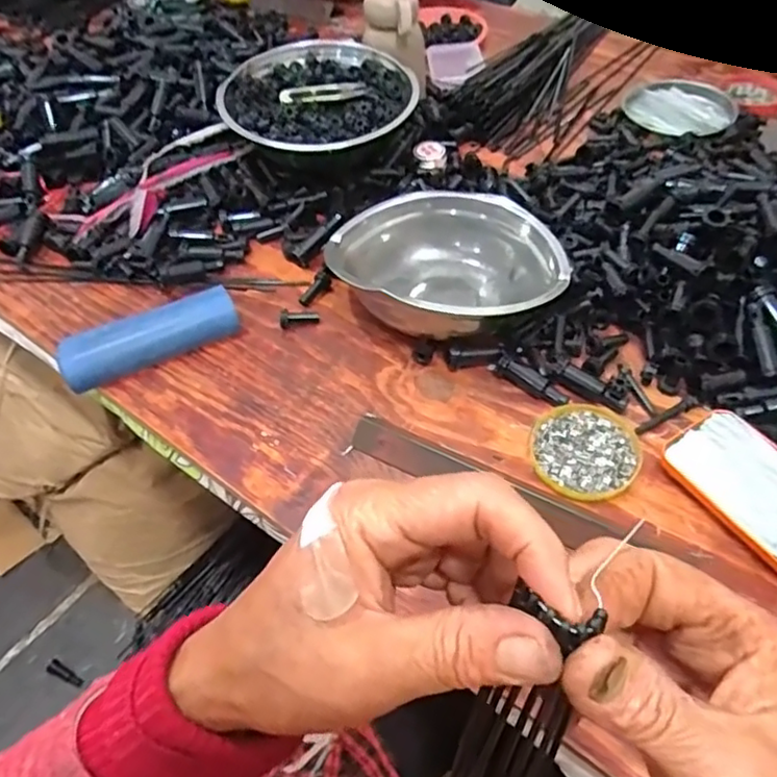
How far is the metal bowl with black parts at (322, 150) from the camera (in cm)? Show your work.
Opposite edges: (214, 99), (419, 99)
True size ≈ 24.1 cm
Size in pixels = 419 - 214 = 205 px
Focal length ≈ 630 px
Distance from the camera = focal length · true size / size in pixels = 630 · 24.1 / 205 = 74.1 cm
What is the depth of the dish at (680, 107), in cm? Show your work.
Opposite edges: (621, 107), (738, 108)
True size ≈ 15.2 cm
Size in pixels = √((738 - 621)² + (108 - 107)²) = 117 px
Distance from the camera = focal length · true size / size in pixels = 630 · 15.2 / 117 = 81.8 cm
